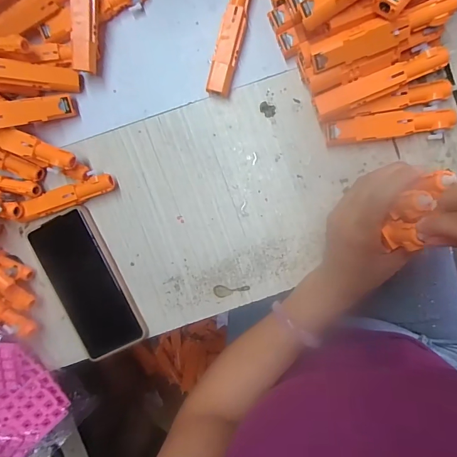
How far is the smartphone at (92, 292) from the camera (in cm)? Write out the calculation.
Opposite edges: (51, 219), (119, 348)
True size across the view ~ 16.1 cm
Size in pixels = sqrt((119 - 51)**2 + (348 - 219)**2) = 146 px
Focal length ~ 360 px
Depth = focal length * true size / size in pixels = 360 * 16.1 / 146 = 39.7 cm
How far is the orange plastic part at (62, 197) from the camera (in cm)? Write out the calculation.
Opposite edges: (14, 214), (115, 179)
True size across the view ~ 11.6 cm
Size in pixels = sqrt((115 - 14)**2 + (214 - 179)**2) = 107 px
Depth = focal length * true size / size in pixels = 360 * 11.6 / 107 = 39.0 cm
